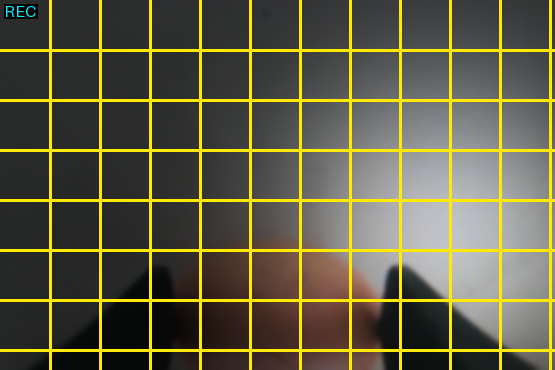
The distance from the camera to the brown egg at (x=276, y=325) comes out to 4.3 inches.
